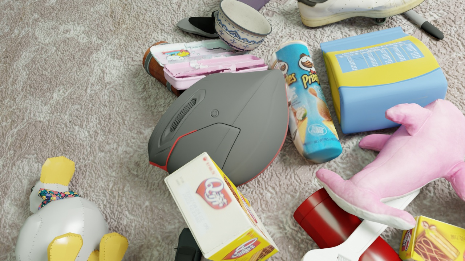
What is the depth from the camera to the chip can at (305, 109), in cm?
60.4
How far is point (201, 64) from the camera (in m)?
0.64
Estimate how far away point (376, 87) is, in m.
0.54
